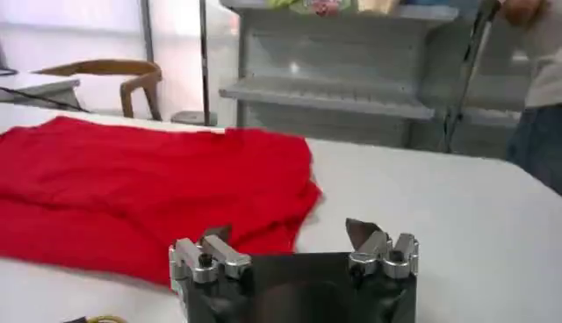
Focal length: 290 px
If you measured from the camera, how much farther would the spot at pixel (457, 18) be than the shirt seen at (148, 190)? Roughly is fine. 708 mm
Give me the depth of the spot at pixel (286, 25). Roughly is fine. 1441 mm
How much distance separates the camera from the spot at pixel (173, 219)? Roughly is fine. 298 mm
Say which is nearer to the lens: the spot at pixel (270, 146) or the spot at pixel (381, 26). the spot at pixel (270, 146)
